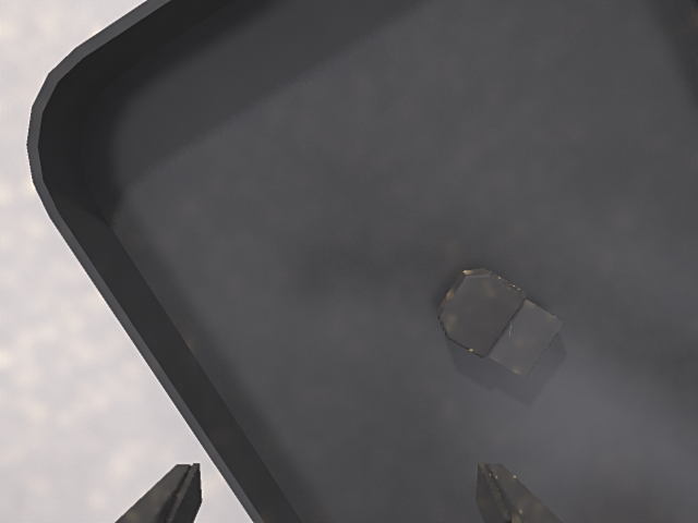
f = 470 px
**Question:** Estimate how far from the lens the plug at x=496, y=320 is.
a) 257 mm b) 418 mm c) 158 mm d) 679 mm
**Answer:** c

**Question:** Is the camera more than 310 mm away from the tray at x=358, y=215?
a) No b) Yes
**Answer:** a

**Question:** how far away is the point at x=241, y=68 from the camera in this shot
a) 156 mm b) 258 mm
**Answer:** a

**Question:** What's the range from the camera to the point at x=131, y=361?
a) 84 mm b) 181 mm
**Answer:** b

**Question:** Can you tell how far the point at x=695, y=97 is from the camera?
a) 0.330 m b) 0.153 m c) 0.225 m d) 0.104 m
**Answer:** b

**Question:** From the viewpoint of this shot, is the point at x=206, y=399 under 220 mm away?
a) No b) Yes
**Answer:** b

